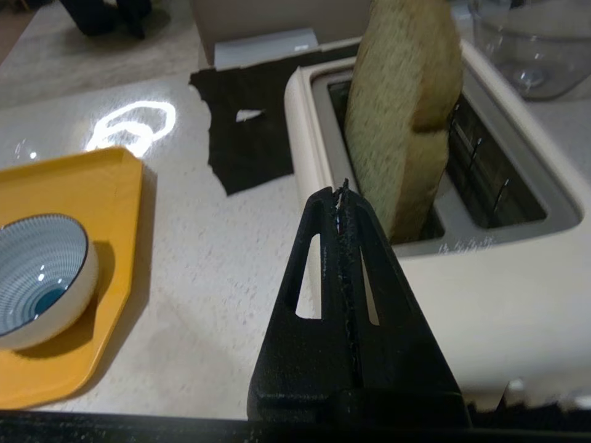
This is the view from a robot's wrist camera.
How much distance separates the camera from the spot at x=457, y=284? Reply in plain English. It's roughly 13.9cm from the lens.
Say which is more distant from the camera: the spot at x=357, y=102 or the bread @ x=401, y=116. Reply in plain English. The more distant is the spot at x=357, y=102.
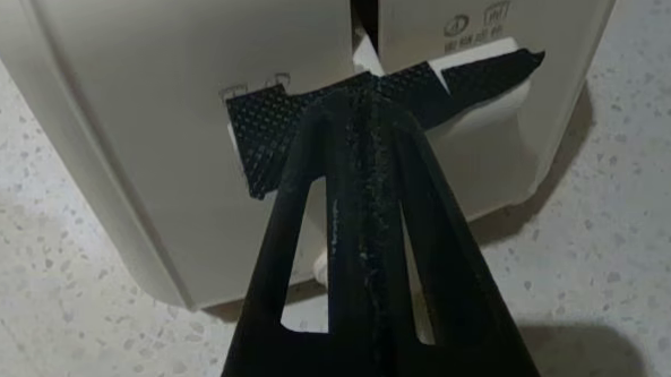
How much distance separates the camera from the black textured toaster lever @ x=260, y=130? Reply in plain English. It's roughly 13.0cm from the lens.
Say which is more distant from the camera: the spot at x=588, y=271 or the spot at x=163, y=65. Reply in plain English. The more distant is the spot at x=588, y=271.
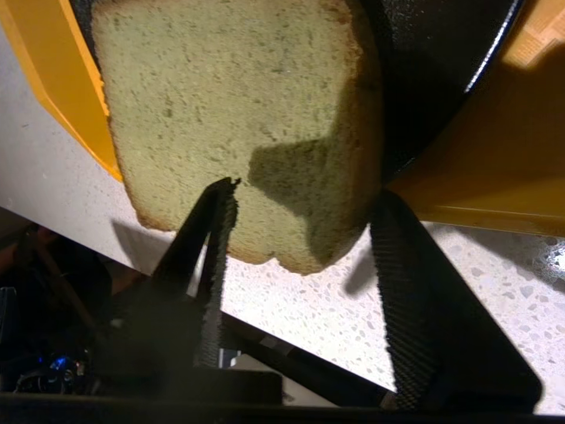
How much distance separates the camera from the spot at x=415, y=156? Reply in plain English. It's roughly 12.2cm from the lens.
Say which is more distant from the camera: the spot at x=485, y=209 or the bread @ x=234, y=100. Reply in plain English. The more distant is the bread @ x=234, y=100.
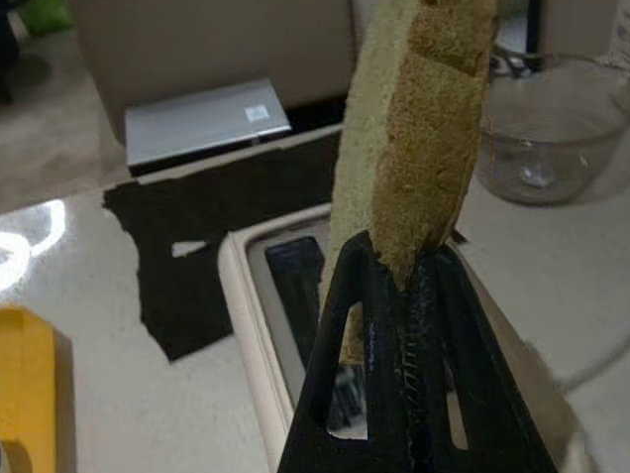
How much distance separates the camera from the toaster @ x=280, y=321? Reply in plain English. It's roughly 30.4cm from the lens.
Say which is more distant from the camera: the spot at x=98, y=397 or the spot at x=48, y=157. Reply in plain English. The more distant is the spot at x=48, y=157.
